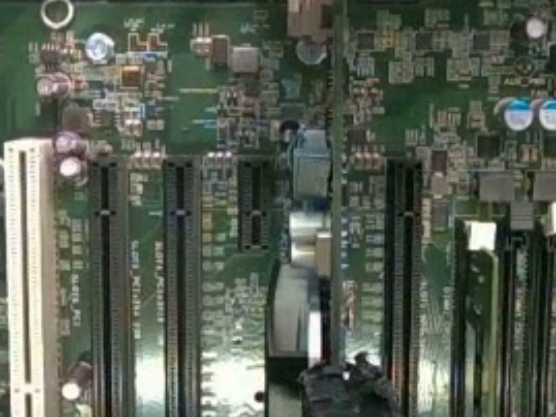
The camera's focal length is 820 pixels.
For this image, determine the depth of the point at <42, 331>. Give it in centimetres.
From the viewpoint of this photo, the point at <42, 331> is 22.5 centimetres away.
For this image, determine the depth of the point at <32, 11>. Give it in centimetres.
From the viewpoint of this photo, the point at <32, 11> is 22.1 centimetres away.
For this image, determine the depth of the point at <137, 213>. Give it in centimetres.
From the viewpoint of this photo, the point at <137, 213> is 22.9 centimetres away.
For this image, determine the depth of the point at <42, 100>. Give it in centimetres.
From the viewpoint of this photo, the point at <42, 100> is 22.4 centimetres away.
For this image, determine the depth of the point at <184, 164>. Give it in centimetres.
From the viewpoint of this photo, the point at <184, 164> is 22.5 centimetres away.
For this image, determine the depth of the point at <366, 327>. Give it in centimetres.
From the viewpoint of this photo, the point at <366, 327> is 23.2 centimetres away.
